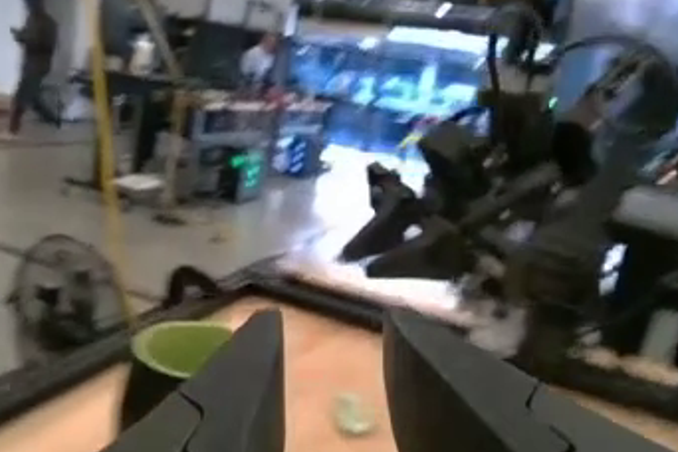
[INFO] sideways and up-down gripper shift to the dark green mug at pixel (173,347): Left: 7.7 cm, then down: 18.1 cm.
[INFO] distance from camera to the dark green mug at pixel (173,347): 44.1 cm.
